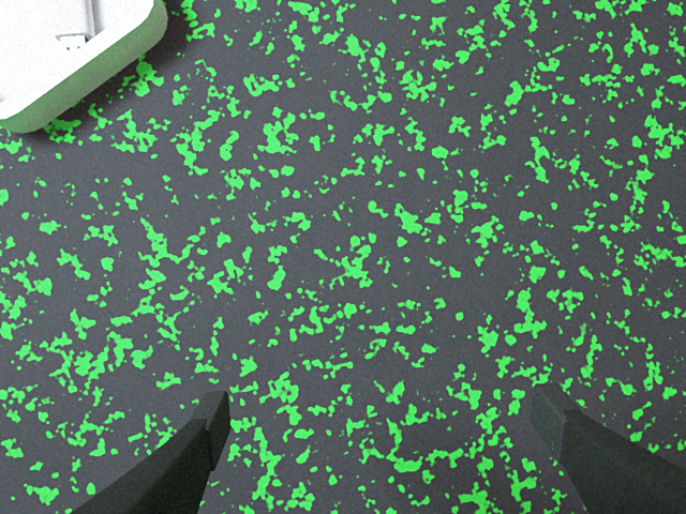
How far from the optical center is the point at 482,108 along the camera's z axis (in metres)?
0.245

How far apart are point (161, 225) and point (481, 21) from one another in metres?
0.207

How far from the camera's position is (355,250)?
23.8 cm

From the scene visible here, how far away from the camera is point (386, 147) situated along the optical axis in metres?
0.241

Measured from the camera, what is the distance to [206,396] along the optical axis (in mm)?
139

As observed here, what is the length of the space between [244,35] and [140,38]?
0.052 m

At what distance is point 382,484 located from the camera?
0.235 m

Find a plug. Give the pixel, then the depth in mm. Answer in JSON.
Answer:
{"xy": [72, 24], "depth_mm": 221}

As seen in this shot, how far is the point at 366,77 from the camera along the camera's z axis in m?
0.242

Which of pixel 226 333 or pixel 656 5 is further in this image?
pixel 656 5

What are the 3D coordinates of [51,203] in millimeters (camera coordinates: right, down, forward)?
(-150, -27, 230)

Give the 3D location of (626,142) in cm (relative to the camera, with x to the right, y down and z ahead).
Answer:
(15.9, -6.4, 24.9)

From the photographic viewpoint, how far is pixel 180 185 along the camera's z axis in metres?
0.234

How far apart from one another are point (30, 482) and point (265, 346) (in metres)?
0.135

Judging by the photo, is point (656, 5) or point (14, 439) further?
point (656, 5)

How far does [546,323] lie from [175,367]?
200 millimetres

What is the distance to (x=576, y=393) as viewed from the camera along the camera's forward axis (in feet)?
0.797
